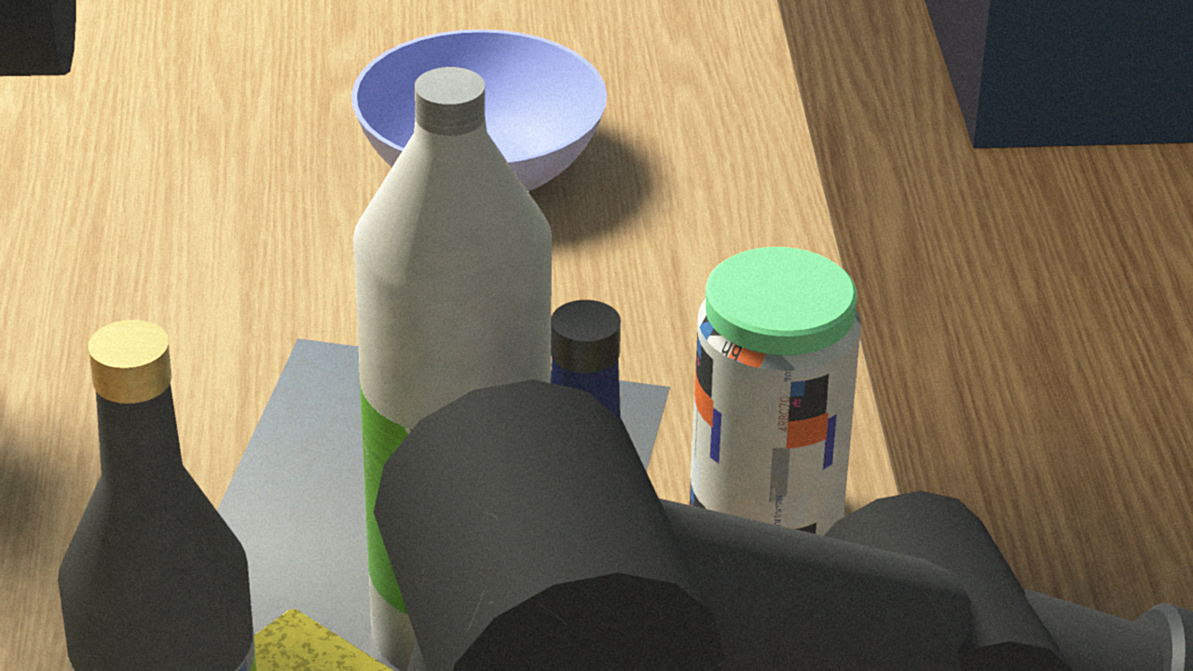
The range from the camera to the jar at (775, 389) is 1.32 metres.
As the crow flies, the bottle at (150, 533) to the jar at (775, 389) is 0.37 metres.
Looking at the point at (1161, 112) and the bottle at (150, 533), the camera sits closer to the bottle at (150, 533).
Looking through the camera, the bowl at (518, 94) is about 1.72 metres away.
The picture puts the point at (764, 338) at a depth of 1.31 metres.
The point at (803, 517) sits 1.37 metres from the camera.
